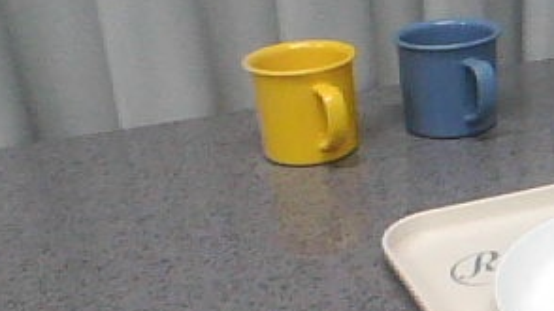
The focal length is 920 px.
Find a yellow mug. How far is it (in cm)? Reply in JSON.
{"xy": [304, 78], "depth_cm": 59.4}
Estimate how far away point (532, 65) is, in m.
0.80
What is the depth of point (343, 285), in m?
0.47
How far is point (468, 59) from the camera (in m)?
0.62
